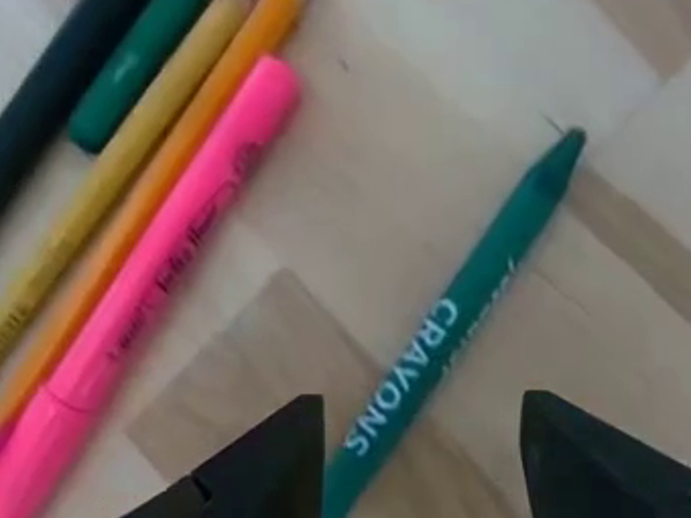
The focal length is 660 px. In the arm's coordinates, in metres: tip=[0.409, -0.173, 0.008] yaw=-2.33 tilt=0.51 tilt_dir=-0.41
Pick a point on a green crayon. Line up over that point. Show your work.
Green crayon: pixel (448, 346)
Spot straight below the gripper: (434, 423)
Gap right in the picture ≈ 0.002 m
Gap up in the picture ≈ 0.013 m
Picture right, in the arm's axes = (cos(yaw), sin(yaw)) = (cos(-2.33), sin(-2.33)) = (-0.688, -0.725)
Picture up, in the arm's axes = (-sin(yaw), cos(yaw)) = (0.725, -0.688)
Move = gap right * picture right + gap up * picture up = 0.002 * (-0.688, -0.725) + 0.013 * (0.725, -0.688) = (0.008, -0.010) m
New position = tip + move = (0.409, -0.173) + (0.008, -0.010) = (0.417, -0.183) m
Length of the move = sqrt(0.008^2 + (-0.010)^2) = 0.013 m
Already lined up (within 0.02 m)? 0.013 < 0.02, so yes
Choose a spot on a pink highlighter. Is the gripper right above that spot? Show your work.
Pink highlighter: pixel (149, 305)
Spot straight below the gripper: (434, 423)
Gap right in the picture ≈ -0.054 m
Gap up in the picture ≈ 0.022 m
Picture right, in the arm's axes = (cos(yaw), sin(yaw)) = (cos(-2.33), sin(-2.33)) = (-0.688, -0.725)
Picture up, in the arm's axes = (-sin(yaw), cos(yaw)) = (0.725, -0.688)
Move = gap right * picture right + gap up * picture up = -0.054 * (-0.688, -0.725) + 0.022 * (0.725, -0.688) = (0.053, 0.024) m
New position = tip + move = (0.409, -0.173) + (0.053, 0.024) = (0.462, -0.149) m
Length of the move = sqrt(0.053^2 + 0.024^2) = 0.058 m
Lined up (within 0.02 m)? 0.058 >= 0.02, so no
